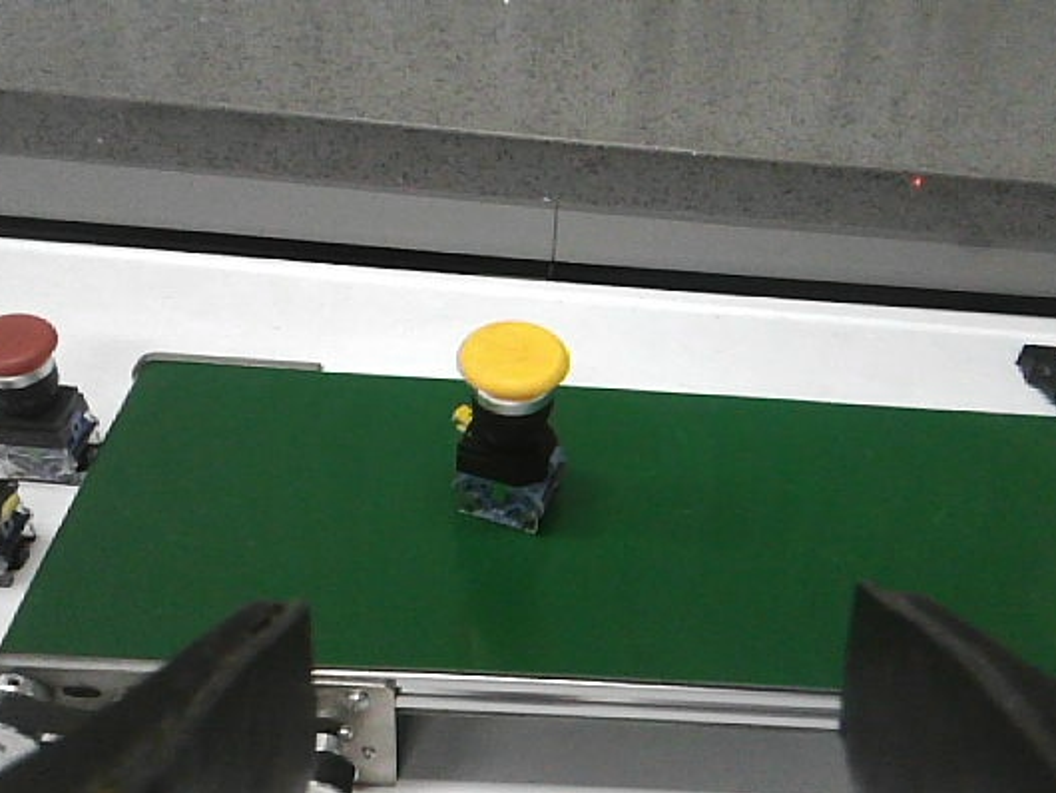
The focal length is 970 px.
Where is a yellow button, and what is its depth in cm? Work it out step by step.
Location: (511, 359)
Edges: (459, 361), (568, 361)
Span in the image = 568 - 459 = 109 px
Actual span ≈ 3.7 cm
Depth = focal length × actual span / span in the image = 970 × 3.7 / 109 = 32.9 cm
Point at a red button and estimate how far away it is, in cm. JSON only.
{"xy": [6, 347], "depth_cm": 40.8}
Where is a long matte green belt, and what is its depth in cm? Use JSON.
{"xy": [706, 542], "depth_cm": 37.1}
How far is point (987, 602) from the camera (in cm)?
36.1
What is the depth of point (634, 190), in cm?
55.9
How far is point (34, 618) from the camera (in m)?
0.325
